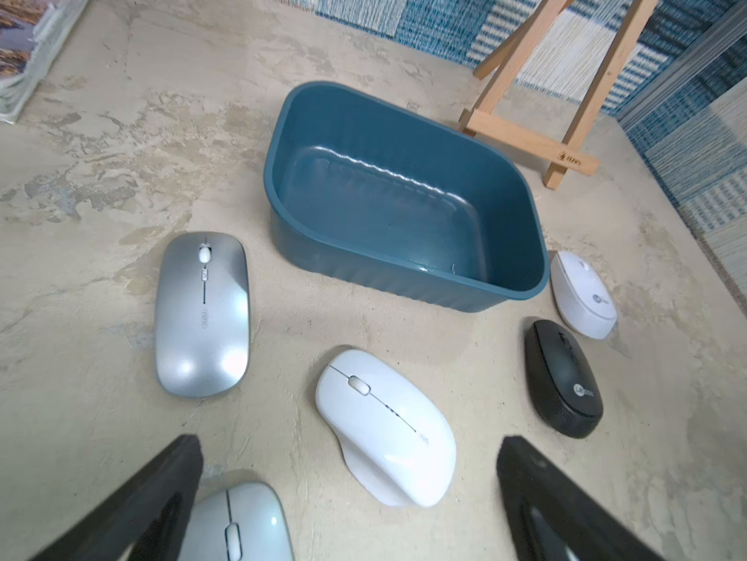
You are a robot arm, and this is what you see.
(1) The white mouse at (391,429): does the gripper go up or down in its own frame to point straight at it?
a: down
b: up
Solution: a
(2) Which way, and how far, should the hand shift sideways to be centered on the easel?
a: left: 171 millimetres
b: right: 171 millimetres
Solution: b
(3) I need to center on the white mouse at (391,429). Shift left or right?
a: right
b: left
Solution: a
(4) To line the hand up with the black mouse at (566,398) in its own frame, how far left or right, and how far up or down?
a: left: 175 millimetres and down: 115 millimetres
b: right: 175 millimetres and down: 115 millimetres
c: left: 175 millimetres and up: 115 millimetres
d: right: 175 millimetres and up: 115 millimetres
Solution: b
